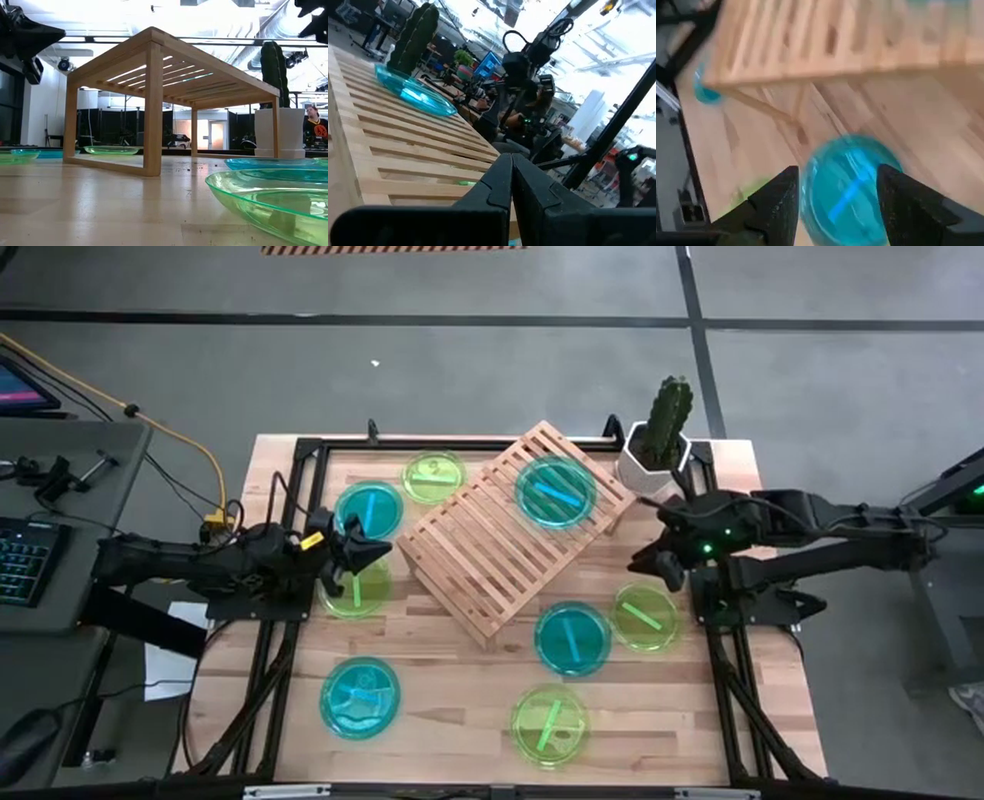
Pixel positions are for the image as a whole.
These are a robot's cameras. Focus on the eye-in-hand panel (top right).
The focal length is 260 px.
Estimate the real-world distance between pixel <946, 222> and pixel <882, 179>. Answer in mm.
Straight line: 35 mm.
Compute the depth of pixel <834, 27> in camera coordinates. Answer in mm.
It's 232 mm away.
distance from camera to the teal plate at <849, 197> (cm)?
Around 35.4 cm.
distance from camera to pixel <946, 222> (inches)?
About 2.4 in.
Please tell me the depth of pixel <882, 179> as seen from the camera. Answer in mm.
It's about 96 mm away.
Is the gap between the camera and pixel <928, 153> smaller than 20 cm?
nope
